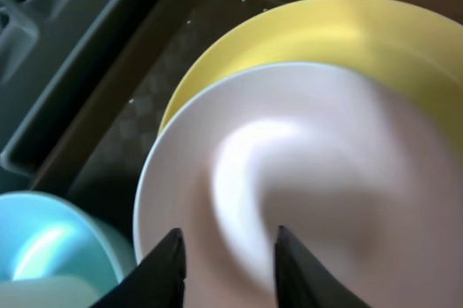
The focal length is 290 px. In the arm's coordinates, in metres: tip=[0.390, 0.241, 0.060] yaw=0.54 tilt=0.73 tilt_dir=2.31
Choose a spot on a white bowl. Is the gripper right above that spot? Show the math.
White bowl: at (299, 149)
Going straight down, the gripper lands at: (241, 246)
Offset right in the image ≈ 0.031 m
Offset up in the image ≈ 0.047 m
Image right, in the arm's axes = (cos(yaw), sin(yaw)) = (cos(0.54), sin(0.54)) = (0.858, 0.514)
Image up, in the arm's axes = (-sin(yaw), cos(yaw)) = (-0.514, 0.858)
Move = offset right × image right + offset up × image up = 0.031 × (0.858, 0.514) + 0.047 × (-0.514, 0.858) = (0.002, 0.056) m
Target = tip + move = (0.390, 0.241) + (0.002, 0.056) = (0.392, 0.297) m
Length of the move = √(0.002² + 0.056²) = 0.056 m
Lined up (within 0.02 m)? 0.056 ≥ 0.02, so no
